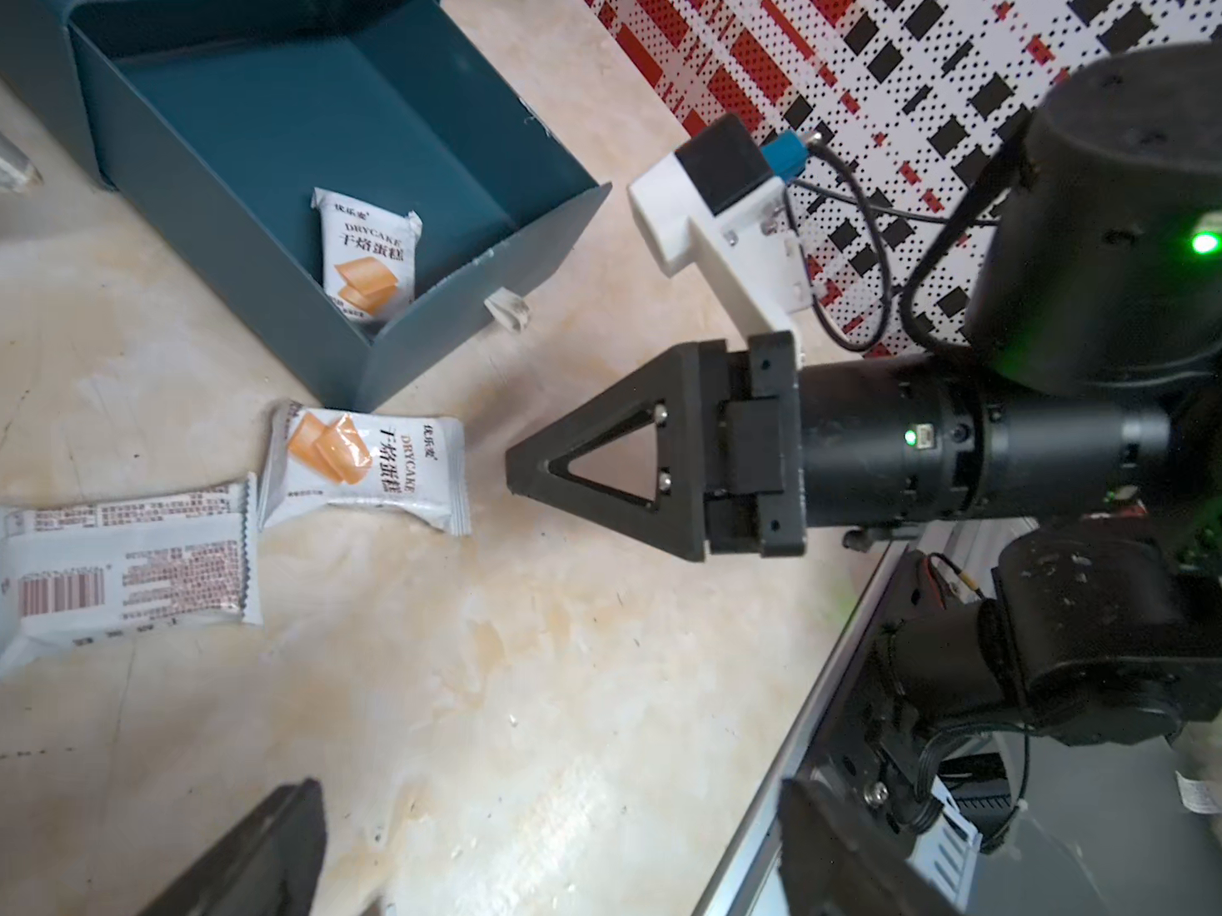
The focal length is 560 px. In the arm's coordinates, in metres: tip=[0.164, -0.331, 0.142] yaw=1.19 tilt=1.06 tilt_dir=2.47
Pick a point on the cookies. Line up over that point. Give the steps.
Cookies: at (370, 471)
Going straight down, the gripper lands at: (375, 826)
Offset right in the image ~ -0.025 m
Offset up in the image ~ 0.121 m
Image right, in the arm's axes = (cos(yaw), sin(yaw)) = (cos(1.19), sin(1.19)) = (0.372, 0.928)
Image up, in the arm's axes = (-sin(yaw), cos(yaw)) = (-0.928, 0.372)
Move = offset right * image right + offset up * image up = -0.025 * (0.372, 0.928) + 0.121 * (-0.928, 0.372) = (-0.122, 0.022) m
Target = tip + move = (0.164, -0.331) + (-0.122, 0.022) = (0.042, -0.309) m
Length of the move = sqrt((-0.122)**2 + 0.022**2) = 0.124 m
Already lined up (within 0.02 m)? 0.124 >= 0.02, so no
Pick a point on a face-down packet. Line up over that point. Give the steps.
Face-down packet: at (110, 579)
Going straight down, the gripper lands at: (375, 826)
Offset right in the image ~ -0.097 m
Offset up in the image ~ 0.064 m
Image right, in the arm's axes = (cos(yaw), sin(yaw)) = (cos(1.19), sin(1.19)) = (0.372, 0.928)
Image up, in the arm's axes = (-sin(yaw), cos(yaw)) = (-0.928, 0.372)
Move = offset right * image right + offset up * image up = -0.097 * (0.372, 0.928) + 0.064 * (-0.928, 0.372) = (-0.095, -0.066) m
Target = tip + move = (0.164, -0.331) + (-0.095, -0.066) = (0.069, -0.397) m
Length of the move = sqrt((-0.095)**2 + (-0.066)**2) = 0.116 m
Already lined up (within 0.02 m)? 0.116 >= 0.02, so no
